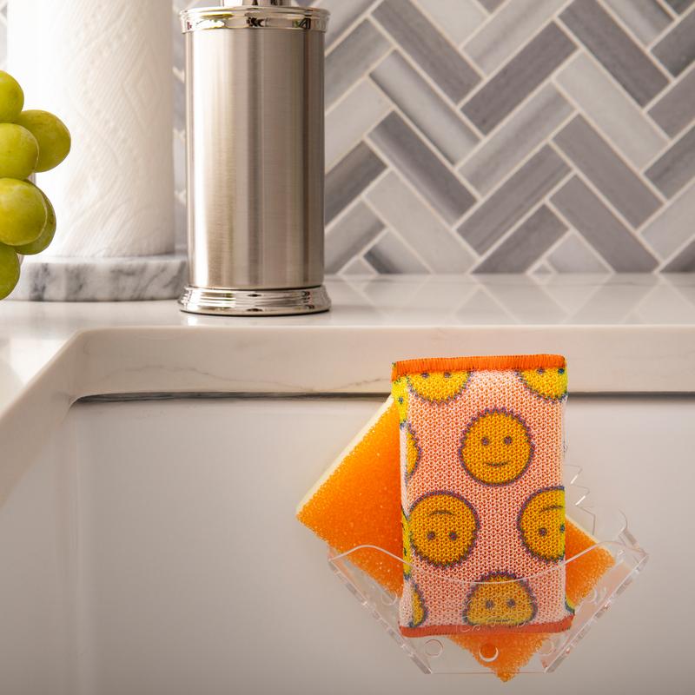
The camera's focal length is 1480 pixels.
Planning a pinch grasp on the sponge holder at <552, 644>: how wide is it?
=> approx. 11.8 cm
How long would the smiley face sponge at <481, 493> be if I held it up to a ruler?
=> approx. 11.5 cm
Would the orange sponge at <378, 523> make it through a 4 cm-wide passage? Write 1 for yes and 0 for no.
=> 0
Estimate the smiley face sponge at <481, 493>'s real width, not how big it looks in the image.
=> approx. 6.8 cm
How long is the orange sponge at <378, 523> in actual size?
=> approx. 11.8 cm
